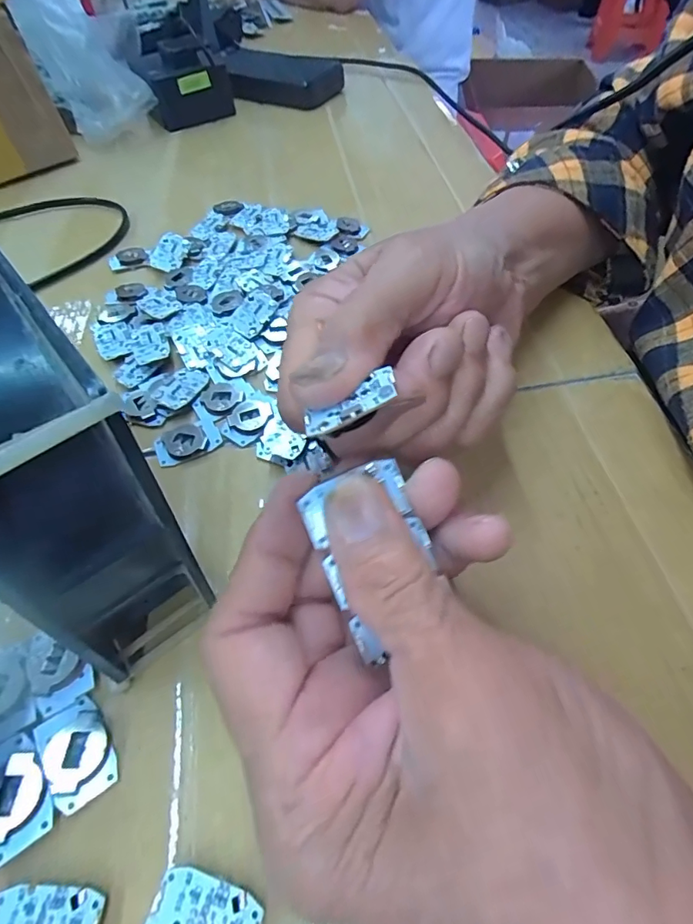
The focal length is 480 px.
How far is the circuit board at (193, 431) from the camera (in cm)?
23.0
